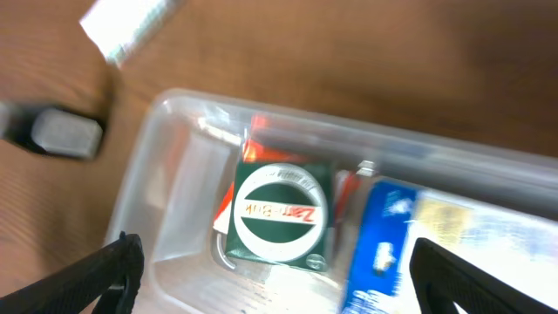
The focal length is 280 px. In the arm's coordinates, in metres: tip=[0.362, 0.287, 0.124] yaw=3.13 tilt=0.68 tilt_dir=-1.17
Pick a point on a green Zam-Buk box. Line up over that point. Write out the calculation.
Green Zam-Buk box: at (282, 232)
Where the gripper would land: (314, 239)
Offset right in the image ≈ -0.019 m
Offset up in the image ≈ 0.003 m
Image right, in the arm's axes = (cos(yaw), sin(yaw)) = (cos(3.13), sin(3.13)) = (-1.000, 0.012)
Image up, in the arm's axes = (-sin(yaw), cos(yaw)) = (-0.012, -1.000)
Move = offset right · image right + offset up · image up = -0.019 · (-1.000, 0.012) + 0.003 · (-0.012, -1.000) = (0.019, -0.003) m
Goal = tip + move = (0.362, 0.287) + (0.019, -0.003) = (0.381, 0.284) m
Distance to move = √(0.019² + (-0.003)²) = 0.019 m
Already lined up (within 0.02 m)? 0.019 < 0.02, so yes
